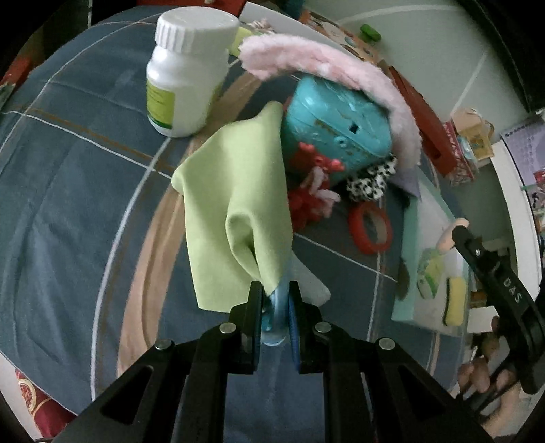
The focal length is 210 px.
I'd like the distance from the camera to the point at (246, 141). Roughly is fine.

12 cm

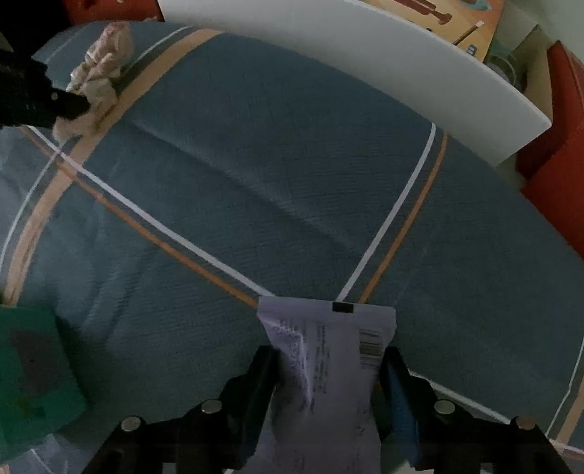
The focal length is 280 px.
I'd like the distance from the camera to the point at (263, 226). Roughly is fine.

14 cm

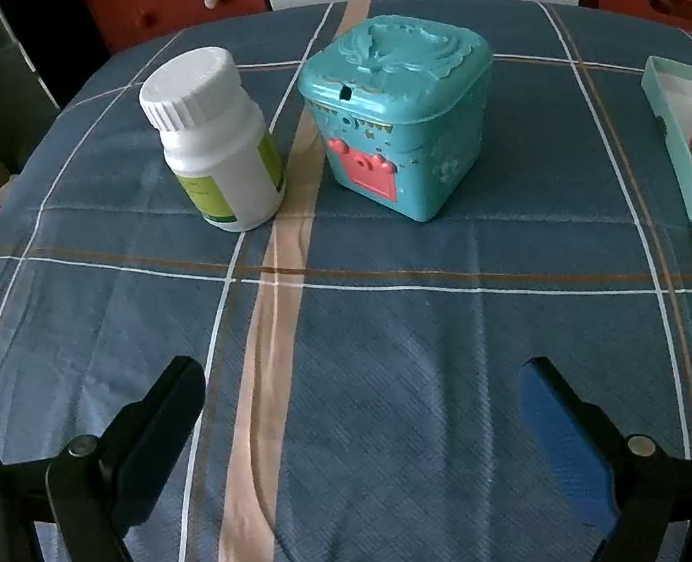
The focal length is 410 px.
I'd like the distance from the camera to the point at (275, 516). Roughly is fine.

16 cm

